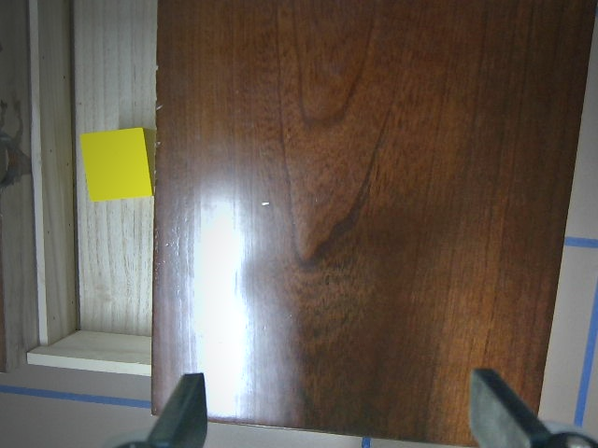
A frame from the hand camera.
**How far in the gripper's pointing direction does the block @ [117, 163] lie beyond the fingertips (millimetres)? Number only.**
166

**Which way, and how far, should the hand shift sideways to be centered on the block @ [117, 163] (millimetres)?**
left: 148

